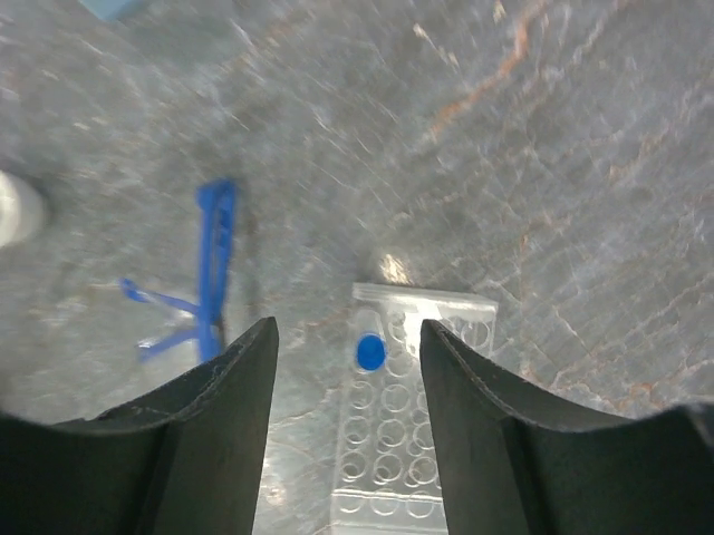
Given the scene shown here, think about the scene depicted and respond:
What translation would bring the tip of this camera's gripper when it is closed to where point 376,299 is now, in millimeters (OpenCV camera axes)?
(15, -3, 110)

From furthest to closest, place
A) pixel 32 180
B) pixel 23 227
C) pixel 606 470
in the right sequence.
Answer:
pixel 32 180 > pixel 23 227 > pixel 606 470

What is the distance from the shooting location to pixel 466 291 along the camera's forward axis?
0.261 m

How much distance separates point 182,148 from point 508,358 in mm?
230

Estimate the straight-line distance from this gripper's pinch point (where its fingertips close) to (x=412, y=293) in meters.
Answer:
0.117

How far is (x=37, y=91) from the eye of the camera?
247 mm

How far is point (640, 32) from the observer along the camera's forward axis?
25.7 centimetres

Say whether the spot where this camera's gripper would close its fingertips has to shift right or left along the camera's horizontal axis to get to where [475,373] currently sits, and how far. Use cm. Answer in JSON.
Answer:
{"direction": "right", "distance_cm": 2.9}

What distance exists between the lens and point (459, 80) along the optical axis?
0.836 ft

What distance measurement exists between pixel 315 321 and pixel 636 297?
0.646 feet

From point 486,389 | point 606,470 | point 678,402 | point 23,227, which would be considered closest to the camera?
point 606,470

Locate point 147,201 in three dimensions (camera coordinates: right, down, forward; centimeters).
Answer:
(-12.0, -3.9, 25.2)

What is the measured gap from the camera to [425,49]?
25.3 cm

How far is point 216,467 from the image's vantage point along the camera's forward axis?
8.2 cm

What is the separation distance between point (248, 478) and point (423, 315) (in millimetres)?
170

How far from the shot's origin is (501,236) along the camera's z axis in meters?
0.260

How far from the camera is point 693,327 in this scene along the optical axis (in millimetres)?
268

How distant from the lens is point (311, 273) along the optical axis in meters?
0.257

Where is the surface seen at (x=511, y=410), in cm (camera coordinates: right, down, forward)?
(2.7, 2.4, 7.4)

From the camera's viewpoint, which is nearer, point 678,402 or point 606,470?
point 606,470

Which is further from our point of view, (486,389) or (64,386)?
(64,386)

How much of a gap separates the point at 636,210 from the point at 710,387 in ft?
0.398

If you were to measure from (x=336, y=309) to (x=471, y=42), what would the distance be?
176mm

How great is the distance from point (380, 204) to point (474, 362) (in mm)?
165

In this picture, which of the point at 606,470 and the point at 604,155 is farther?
the point at 604,155

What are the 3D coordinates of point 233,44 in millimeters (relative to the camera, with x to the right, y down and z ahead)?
(-70, -129, 249)

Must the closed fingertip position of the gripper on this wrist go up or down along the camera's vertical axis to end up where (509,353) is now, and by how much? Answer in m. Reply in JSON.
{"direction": "down", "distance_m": 0.031}
